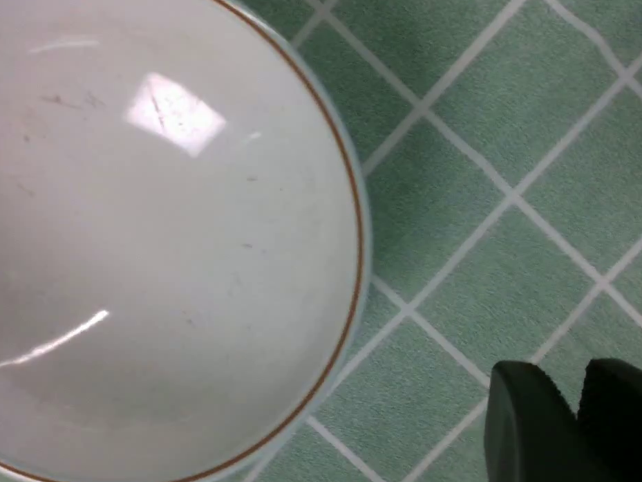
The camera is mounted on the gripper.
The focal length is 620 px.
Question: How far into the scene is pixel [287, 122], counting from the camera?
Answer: It's 17.2 centimetres away.

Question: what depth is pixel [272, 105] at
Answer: Maybe 17.1 centimetres.

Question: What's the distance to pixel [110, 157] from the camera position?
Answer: About 18.2 centimetres.

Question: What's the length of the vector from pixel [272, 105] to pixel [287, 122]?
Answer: Just about 0.6 centimetres.

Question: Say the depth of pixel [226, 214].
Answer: 18.8 centimetres from the camera.

